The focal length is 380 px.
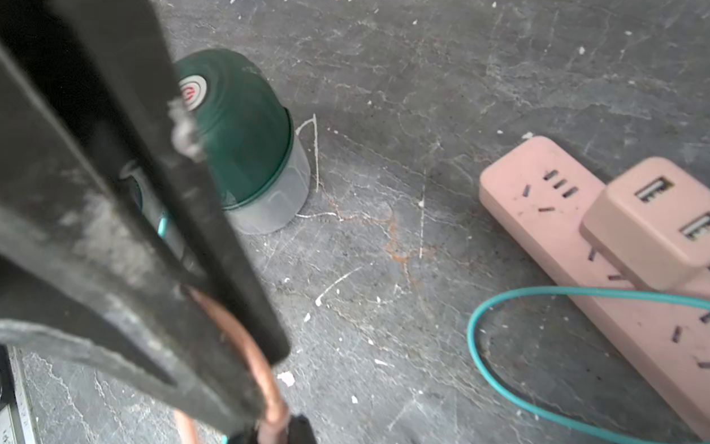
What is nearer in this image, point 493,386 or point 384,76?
point 493,386

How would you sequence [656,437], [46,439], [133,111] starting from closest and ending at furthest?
[133,111], [656,437], [46,439]

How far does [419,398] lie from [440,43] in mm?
246

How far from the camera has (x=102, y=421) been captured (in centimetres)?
25.9

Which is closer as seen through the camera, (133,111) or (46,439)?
(133,111)

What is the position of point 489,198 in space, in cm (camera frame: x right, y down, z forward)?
(7.6, -1.3, 24.5)

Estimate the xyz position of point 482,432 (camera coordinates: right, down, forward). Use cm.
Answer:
(6.4, 10.4, 22.1)

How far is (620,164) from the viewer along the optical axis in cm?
26.0

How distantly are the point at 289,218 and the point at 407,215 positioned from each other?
0.08m

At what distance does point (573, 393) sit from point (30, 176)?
24.9 centimetres

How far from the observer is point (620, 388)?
0.22 metres

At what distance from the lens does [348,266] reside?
267 millimetres

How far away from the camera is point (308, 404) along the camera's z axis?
0.786 feet

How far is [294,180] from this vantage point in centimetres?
25.9

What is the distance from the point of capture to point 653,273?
0.19 m

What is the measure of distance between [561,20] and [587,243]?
6.68 inches

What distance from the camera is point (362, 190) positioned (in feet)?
0.94

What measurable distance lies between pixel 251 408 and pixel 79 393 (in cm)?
29.8

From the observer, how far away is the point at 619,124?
269 mm

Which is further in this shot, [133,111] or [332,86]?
[332,86]

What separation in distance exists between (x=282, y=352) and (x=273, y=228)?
0.21m

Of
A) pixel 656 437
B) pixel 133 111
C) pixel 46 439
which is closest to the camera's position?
pixel 133 111

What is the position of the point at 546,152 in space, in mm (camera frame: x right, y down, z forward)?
(105, -37, 241)
